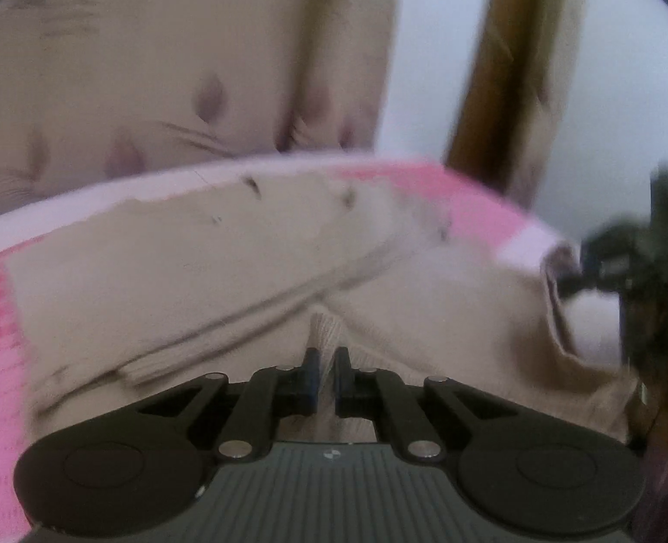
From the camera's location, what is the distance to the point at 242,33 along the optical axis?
0.369m

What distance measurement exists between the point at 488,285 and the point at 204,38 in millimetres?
484

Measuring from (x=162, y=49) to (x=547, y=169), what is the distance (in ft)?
5.832

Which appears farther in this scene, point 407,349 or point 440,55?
point 440,55

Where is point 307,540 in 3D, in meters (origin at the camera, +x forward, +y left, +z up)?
(0.034, 0.004, -0.038)

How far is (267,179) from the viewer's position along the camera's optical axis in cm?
40.8

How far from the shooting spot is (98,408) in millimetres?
125

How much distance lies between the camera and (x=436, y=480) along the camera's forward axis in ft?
0.151

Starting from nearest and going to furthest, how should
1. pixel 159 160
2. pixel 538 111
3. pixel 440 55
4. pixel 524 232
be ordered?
pixel 159 160 < pixel 524 232 < pixel 440 55 < pixel 538 111

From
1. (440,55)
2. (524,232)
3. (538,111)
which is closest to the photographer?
(524,232)

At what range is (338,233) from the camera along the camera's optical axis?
31.3 centimetres

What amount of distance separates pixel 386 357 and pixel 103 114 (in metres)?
0.437

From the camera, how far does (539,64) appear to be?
3.060 ft

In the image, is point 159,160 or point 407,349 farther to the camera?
point 159,160

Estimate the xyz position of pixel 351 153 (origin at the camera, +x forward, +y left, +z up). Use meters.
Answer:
(0.646, -0.037, 0.248)

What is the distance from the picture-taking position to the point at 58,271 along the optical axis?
183mm

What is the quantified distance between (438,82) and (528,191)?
3.126 feet

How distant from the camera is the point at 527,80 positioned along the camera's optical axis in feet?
3.329

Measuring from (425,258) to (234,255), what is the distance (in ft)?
0.606

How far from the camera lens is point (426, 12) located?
0.565 m

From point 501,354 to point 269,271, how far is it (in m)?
0.191

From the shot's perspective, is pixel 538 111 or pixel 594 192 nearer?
pixel 538 111

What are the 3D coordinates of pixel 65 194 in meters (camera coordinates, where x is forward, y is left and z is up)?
(0.310, 0.361, 0.106)
